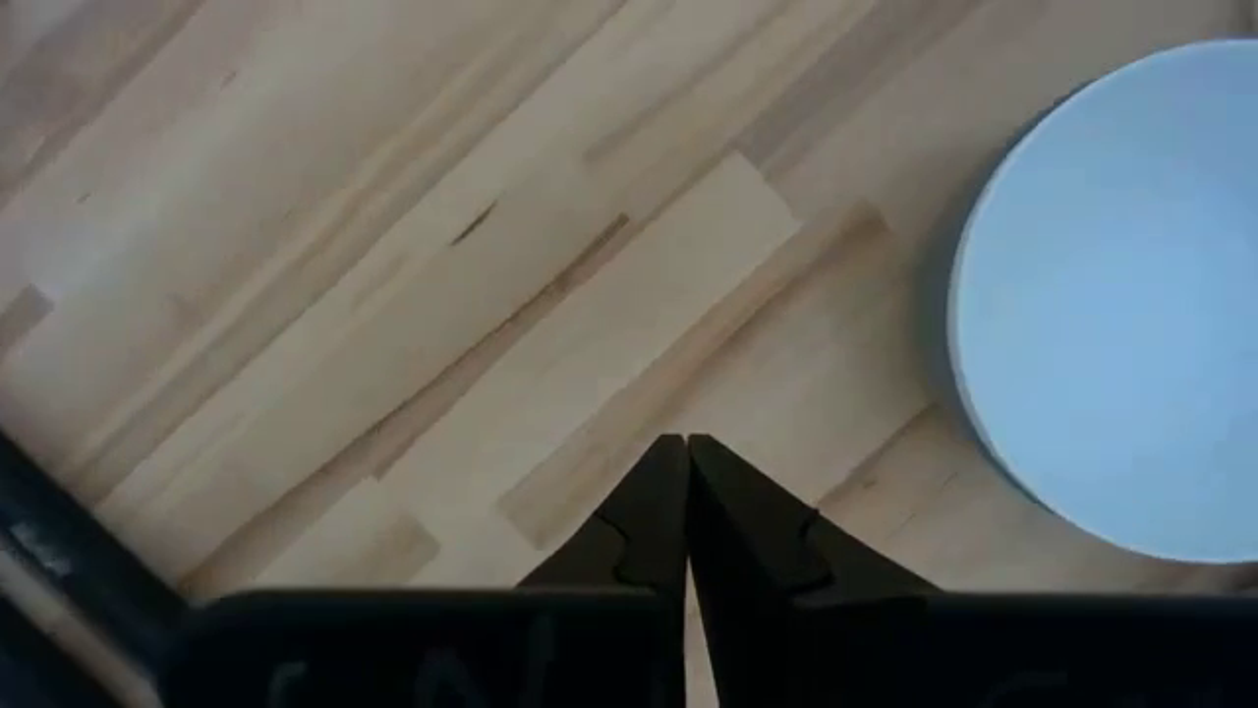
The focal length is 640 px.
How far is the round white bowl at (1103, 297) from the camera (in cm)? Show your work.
True span ≈ 13.9 cm
Opposite edges: (1102, 79), (1102, 535)
Apparent span = 535 − 79 = 456 px
Distance = focal length × true span ÷ apparent span = 640 × 13.9 ÷ 456 = 19.5 cm
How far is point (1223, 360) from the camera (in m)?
0.209
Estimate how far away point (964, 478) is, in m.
0.272
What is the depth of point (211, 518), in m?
0.271
